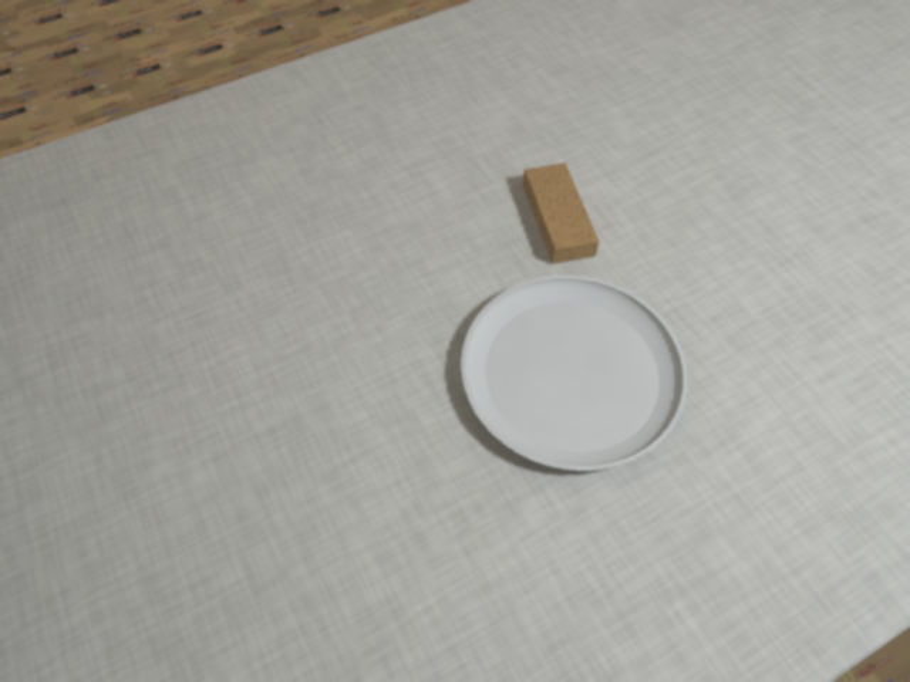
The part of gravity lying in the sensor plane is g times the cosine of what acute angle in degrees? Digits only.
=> 58
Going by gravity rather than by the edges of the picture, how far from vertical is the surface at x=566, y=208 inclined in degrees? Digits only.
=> 90
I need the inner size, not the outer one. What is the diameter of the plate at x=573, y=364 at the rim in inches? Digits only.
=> 6.8
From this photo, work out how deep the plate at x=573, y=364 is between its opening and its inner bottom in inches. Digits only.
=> 0.5
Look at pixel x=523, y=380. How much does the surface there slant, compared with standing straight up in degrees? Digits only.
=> 90
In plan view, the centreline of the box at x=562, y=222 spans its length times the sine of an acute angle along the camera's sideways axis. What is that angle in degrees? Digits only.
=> 13
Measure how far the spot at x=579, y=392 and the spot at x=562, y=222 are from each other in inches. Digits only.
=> 6.5
